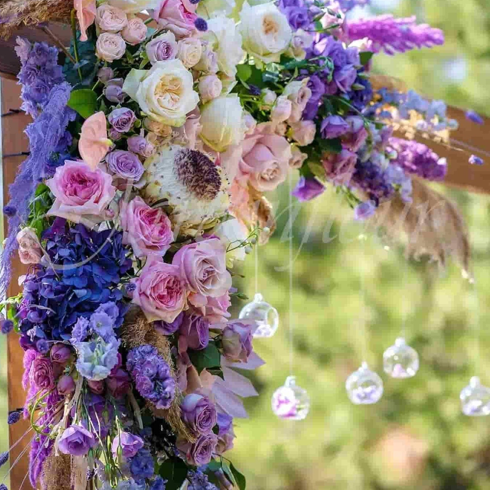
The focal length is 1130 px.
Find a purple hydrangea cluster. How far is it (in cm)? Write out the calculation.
Pixel: (72, 283)
Opposite edges: (25, 346), (116, 231)
Apparent span = √((116 - 25)² + (346 - 231)²) = 147 px
True span ≈ 16.8 cm
Depth = focal length · true span / apparent span = 1130 · 16.8 / 147 = 129.1 cm
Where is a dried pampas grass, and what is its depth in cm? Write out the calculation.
Pixel: (427, 225)
Opposite edges: (383, 203), (469, 251)
Apparent span = √((469 - 383)² + (251 - 203)²) = 98 px
True span ≈ 16.1 cm
Depth = focal length · true span / apparent span = 1130 · 16.1 / 98 = 185.6 cm
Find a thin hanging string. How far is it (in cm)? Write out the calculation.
Pixel: (290, 271)
Opposite edges: (290, 169), (292, 374)
Apparent span = √((292 - 290)² + (374 - 169)²) = 205 px
True span ≈ 33.3 cm
Depth = focal length · true span / apparent span = 1130 · 33.3 / 205 = 183.6 cm
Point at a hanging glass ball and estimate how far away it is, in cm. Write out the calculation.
Pixel: (291, 401)
Opposite edges: (285, 379), (297, 420)
Apparent span = √((297 - 285)² + (420 - 379)²) = 43 px
True span ≈ 6.3 cm
Depth = focal length · true span / apparent span = 1130 · 6.3 / 43 = 165.6 cm
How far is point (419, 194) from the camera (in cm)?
182.9
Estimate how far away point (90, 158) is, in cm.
128.7
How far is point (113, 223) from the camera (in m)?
1.314
